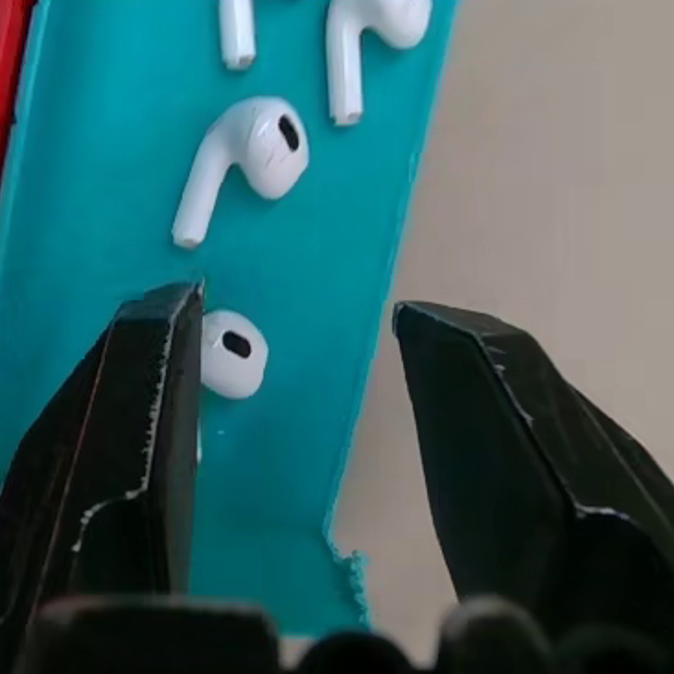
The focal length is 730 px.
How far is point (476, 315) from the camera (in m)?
0.094
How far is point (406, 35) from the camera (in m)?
0.134
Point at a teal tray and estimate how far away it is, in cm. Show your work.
Location: (124, 78)
Endpoints: (4, 180), (395, 251)
Size in the image = sqrt((395 - 4)^2 + (251 - 180)^2) = 397 px
Physical size: about 7.4 cm
Distance from the camera = focal length * physical size / size in the image = 730 * 7.4 / 397 = 13.6 cm
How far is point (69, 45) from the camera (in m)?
0.125
